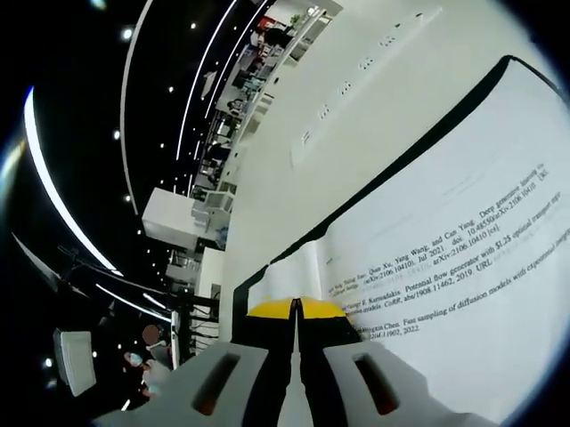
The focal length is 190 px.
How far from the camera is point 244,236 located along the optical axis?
39.4 centimetres

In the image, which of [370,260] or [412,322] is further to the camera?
[370,260]

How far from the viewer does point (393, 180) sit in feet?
0.28

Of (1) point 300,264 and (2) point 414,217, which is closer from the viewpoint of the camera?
(2) point 414,217

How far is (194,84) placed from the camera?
3.56m

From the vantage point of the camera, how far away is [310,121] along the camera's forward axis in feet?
0.80

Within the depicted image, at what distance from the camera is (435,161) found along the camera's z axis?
0.07m

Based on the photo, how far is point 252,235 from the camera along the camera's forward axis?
34.0cm

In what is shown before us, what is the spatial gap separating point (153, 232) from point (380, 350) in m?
5.18

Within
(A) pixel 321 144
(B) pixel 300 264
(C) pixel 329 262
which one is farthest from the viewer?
(A) pixel 321 144

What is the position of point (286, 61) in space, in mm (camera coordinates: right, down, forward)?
(-69, -1696, 1525)

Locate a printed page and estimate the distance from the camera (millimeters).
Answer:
(445, 267), 52 millimeters

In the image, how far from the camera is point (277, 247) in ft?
0.73

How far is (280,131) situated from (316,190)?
0.26 metres

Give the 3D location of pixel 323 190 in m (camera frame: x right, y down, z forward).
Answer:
(0.028, -0.024, 0.167)

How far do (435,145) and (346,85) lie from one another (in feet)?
0.55

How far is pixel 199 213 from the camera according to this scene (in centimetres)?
345.8

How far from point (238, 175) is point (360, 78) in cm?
263.9
